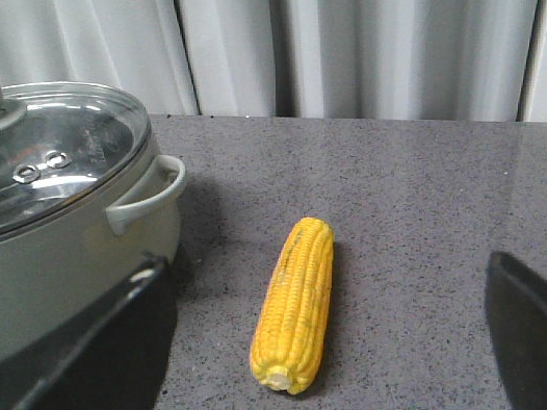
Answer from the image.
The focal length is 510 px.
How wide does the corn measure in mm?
~50 millimetres
